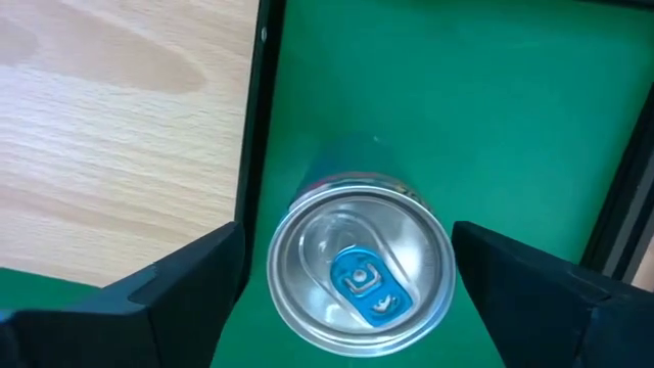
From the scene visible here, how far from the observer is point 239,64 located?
6.50 inches

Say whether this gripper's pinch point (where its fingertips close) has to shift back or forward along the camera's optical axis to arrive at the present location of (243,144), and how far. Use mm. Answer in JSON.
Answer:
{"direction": "forward", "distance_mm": 66}

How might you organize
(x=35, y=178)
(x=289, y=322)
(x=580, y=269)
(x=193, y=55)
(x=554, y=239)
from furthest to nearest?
(x=554, y=239) > (x=35, y=178) > (x=193, y=55) > (x=289, y=322) > (x=580, y=269)

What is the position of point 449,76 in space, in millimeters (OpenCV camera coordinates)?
(75, -65, 200)

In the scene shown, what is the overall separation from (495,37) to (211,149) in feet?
0.574

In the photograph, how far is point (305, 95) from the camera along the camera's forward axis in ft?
0.687

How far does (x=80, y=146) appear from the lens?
0.181 m

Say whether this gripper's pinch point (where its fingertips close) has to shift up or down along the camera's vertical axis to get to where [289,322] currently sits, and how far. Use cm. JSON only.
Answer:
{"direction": "down", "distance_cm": 2.1}

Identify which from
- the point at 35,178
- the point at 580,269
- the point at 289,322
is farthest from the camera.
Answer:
the point at 35,178

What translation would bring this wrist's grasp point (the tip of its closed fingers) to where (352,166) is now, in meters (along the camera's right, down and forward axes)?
(0.007, -0.030, 0.109)

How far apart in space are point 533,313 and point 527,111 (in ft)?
0.546

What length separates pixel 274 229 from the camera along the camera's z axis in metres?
0.231

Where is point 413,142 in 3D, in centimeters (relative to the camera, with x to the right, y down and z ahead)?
(5.6, -2.6, 21.2)

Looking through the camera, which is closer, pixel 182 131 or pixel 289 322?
pixel 289 322

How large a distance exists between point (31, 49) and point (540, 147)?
293mm

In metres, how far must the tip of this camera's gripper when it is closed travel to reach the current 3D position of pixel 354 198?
0.029

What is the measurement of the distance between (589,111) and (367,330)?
0.201m

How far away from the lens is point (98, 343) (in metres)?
0.044

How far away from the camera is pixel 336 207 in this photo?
8.5 cm

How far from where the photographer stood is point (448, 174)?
0.705 ft

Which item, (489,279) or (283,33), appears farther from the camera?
(283,33)

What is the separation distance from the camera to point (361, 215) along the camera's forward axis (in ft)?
0.281

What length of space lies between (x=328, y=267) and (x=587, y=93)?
0.670 feet

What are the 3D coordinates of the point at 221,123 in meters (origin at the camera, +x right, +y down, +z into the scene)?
(-0.054, -0.032, 0.173)

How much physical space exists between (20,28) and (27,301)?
21.6 centimetres

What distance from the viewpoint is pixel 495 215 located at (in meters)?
0.220

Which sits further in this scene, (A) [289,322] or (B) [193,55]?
(B) [193,55]
